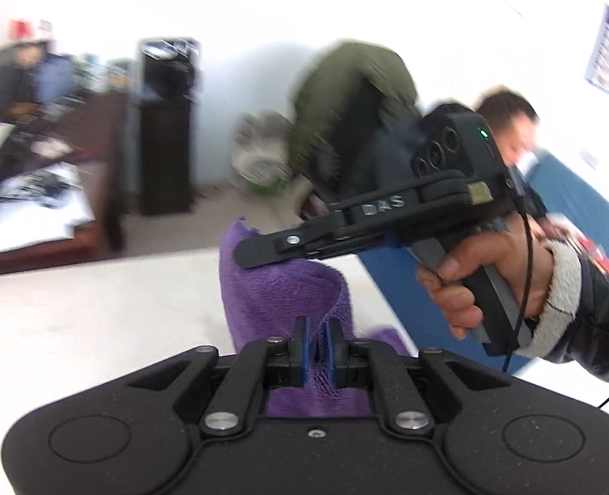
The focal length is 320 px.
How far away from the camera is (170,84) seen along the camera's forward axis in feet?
4.467

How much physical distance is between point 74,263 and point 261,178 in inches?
57.89

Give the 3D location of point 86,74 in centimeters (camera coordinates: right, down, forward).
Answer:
(-109.3, -85.4, 115.2)

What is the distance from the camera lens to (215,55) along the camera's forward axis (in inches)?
58.32

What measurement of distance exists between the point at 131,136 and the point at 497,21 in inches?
113.63

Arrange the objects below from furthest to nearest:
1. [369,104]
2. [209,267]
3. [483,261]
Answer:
1. [369,104]
2. [209,267]
3. [483,261]

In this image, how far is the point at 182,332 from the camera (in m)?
0.402

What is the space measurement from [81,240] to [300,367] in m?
0.604

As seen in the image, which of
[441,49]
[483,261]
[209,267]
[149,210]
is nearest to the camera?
[483,261]

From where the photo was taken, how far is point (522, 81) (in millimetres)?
2338

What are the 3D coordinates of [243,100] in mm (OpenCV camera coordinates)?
(-359, -849, 1715)

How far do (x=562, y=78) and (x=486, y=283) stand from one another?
10.634ft

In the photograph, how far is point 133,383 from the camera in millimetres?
70

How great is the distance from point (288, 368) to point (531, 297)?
22.2 cm

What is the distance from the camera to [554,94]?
6.795 feet

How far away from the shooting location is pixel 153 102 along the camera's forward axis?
132.5 centimetres

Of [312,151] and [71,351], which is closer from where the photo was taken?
[71,351]

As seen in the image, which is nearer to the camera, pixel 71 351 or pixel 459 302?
pixel 459 302

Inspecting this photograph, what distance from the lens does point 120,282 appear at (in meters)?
0.436

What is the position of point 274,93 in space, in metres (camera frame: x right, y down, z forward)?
(-0.185, -0.911, 1.754)

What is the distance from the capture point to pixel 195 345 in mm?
392

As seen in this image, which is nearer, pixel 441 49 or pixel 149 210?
pixel 149 210

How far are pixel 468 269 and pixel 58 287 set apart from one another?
54.0 cm
